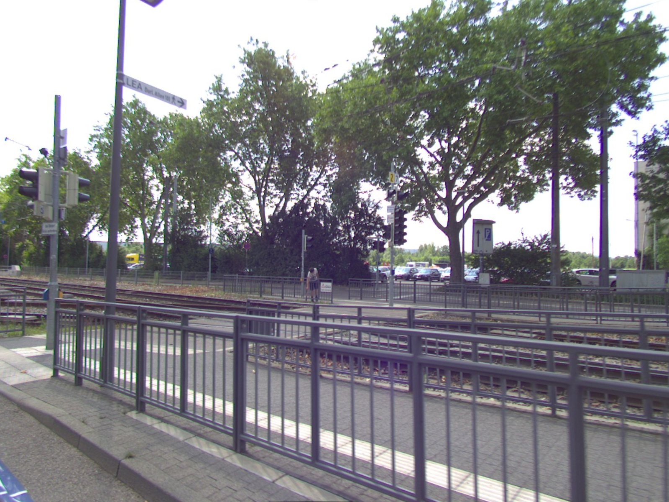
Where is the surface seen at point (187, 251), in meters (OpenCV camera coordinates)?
(-15.06, 0.03, 41.89)

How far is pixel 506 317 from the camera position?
12304 millimetres

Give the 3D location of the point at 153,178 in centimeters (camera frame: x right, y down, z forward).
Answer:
(-2447, -947, 5524)

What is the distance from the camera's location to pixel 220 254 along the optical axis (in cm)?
3948

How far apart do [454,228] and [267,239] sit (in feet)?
53.7

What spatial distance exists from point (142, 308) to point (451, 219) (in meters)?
19.5

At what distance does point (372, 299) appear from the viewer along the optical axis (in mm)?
15545

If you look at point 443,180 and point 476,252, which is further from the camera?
point 443,180

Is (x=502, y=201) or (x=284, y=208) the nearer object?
(x=502, y=201)

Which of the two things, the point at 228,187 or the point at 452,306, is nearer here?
the point at 452,306

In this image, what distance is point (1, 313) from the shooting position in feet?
28.9

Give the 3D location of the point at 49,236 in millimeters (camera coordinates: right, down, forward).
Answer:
(-44985, -2261, 63782)

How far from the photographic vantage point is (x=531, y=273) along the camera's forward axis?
942 inches

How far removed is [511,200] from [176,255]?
3214 centimetres

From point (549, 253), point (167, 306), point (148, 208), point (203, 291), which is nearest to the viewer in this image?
point (167, 306)

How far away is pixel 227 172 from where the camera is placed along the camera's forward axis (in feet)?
121

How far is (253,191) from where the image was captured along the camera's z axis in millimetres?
39269

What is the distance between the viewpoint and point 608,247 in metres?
21.9

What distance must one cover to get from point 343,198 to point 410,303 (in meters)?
13.6

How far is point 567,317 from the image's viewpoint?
11784 mm

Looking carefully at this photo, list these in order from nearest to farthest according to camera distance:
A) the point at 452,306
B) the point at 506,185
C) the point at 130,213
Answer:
the point at 452,306, the point at 506,185, the point at 130,213

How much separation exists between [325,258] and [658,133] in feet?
68.4

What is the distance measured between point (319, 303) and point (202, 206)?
41.1 metres
